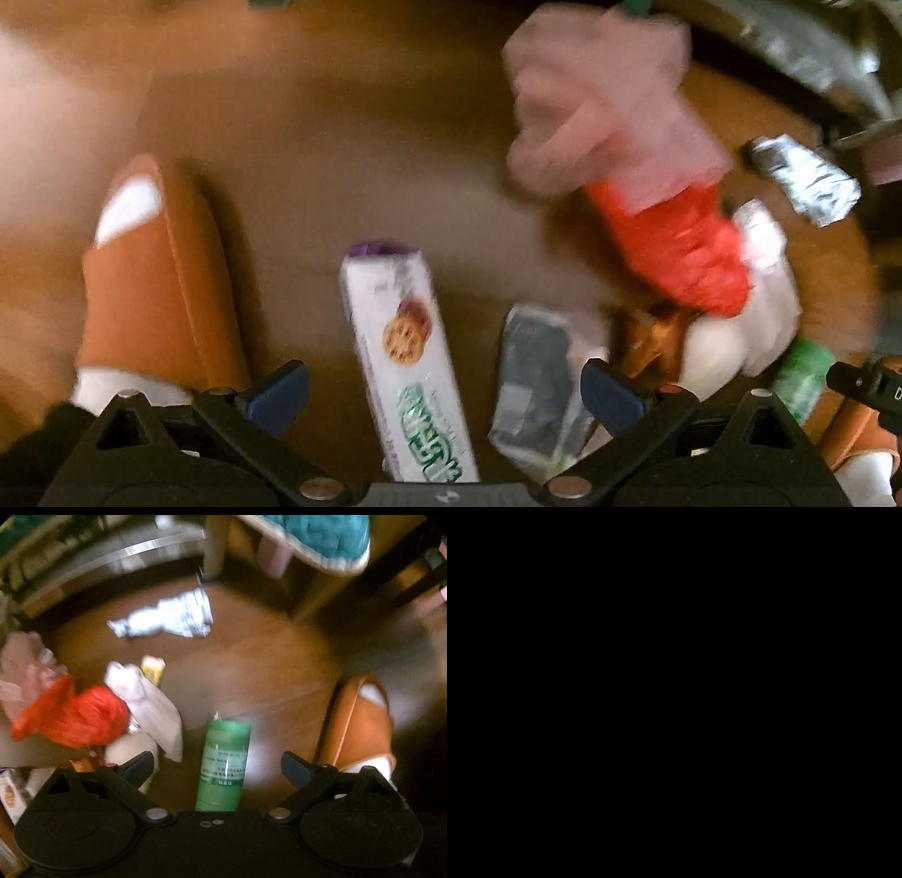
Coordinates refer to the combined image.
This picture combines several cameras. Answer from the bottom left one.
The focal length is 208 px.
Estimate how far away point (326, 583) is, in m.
0.183
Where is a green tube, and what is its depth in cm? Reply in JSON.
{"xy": [222, 766], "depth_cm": 19.7}
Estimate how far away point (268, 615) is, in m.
0.287
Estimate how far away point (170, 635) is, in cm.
26.8
